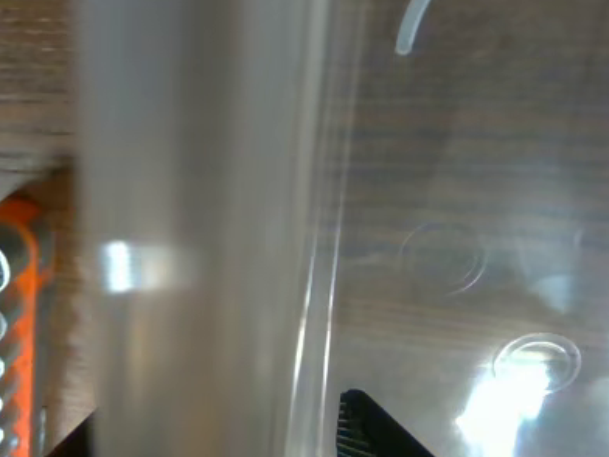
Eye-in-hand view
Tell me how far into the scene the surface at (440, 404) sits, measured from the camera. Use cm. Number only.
14.4
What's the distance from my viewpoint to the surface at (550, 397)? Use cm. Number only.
14.2
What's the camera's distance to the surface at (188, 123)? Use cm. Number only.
12.2
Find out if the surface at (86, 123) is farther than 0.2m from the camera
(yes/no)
no
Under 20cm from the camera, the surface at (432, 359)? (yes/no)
yes
